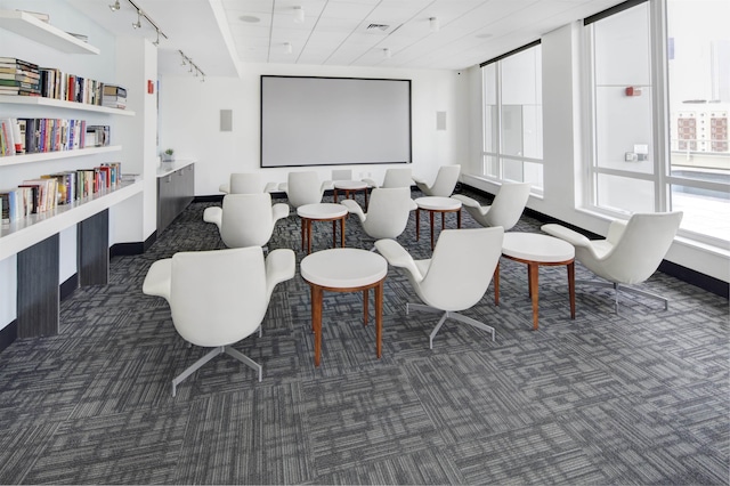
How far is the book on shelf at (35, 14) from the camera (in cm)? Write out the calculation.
Opposite edges: (15, 9), (49, 19)
Actual span ≈ 23.5 cm
Span in the image = √((49 - 15)² + (19 - 9)²) = 35 px
Focal length ≈ 430 px
Distance = focal length × actual span / span in the image = 430 × 23.5 / 35 = 288.7 cm
